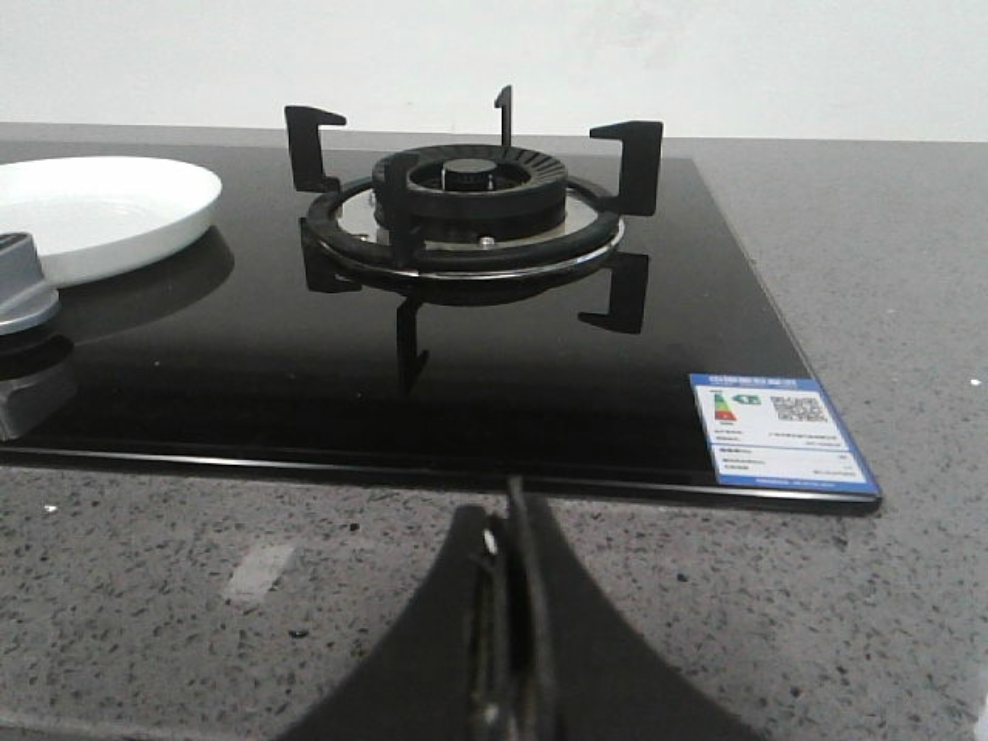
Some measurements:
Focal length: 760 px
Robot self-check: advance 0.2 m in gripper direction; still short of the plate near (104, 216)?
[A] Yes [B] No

A

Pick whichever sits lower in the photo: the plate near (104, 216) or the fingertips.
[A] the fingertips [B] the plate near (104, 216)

A

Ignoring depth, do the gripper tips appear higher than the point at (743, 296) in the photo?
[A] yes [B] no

B

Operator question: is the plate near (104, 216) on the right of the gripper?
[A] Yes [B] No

B

